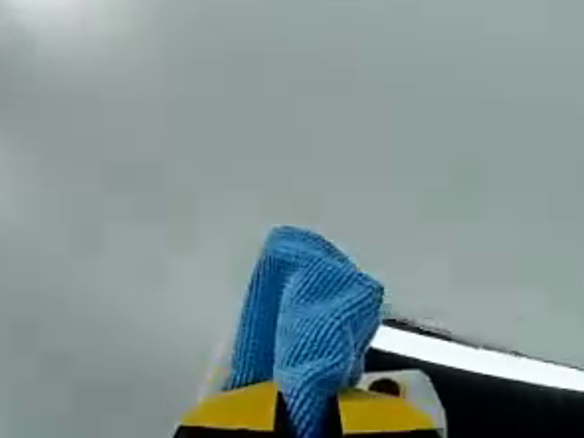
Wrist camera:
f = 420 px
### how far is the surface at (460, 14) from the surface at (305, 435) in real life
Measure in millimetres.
214

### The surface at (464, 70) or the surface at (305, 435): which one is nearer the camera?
surface at (305, 435)

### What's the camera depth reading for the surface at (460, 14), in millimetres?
196

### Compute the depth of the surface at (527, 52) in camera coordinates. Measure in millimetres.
178

